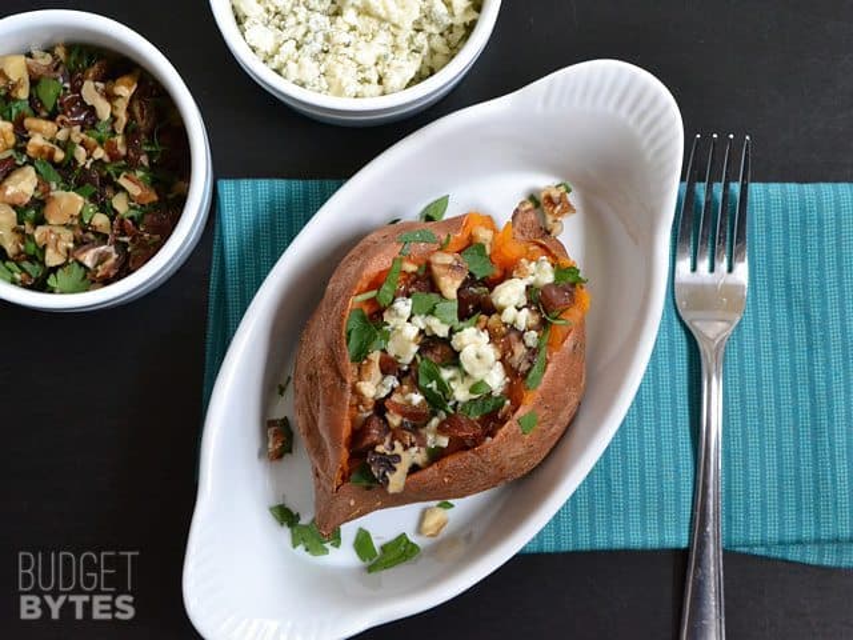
how wide the chopped walnut @ (555, 208) is in m? Round it. Tell me briefly. I'd say 0.01 m.
What does the stuffed sweet potato measure lengthwise in m? Round it. Tell me briefly. It's about 0.13 m long.
How long would the chopped parsley @ (395, 554) be if I held it up to a ruler in m? Round it. Tell me briefly. I'd guess 0.02 m.
How long is the fork tines in reality in m? Round it. Tell me briefly. close to 0.05 m
What would the fresh herb garnish @ (539, 362) measure tip to tip in m? Round it. Tell me briefly. Looks like 0.02 m.
Before I do anything, I need to know how wide the fork tines is. (in m) Round it. Tell me briefly. It measures about 0.02 m.
Looking at the picture, what's the actual width of the stuffed sweet potato in m? Round it. Tell me briefly. About 0.09 m across.
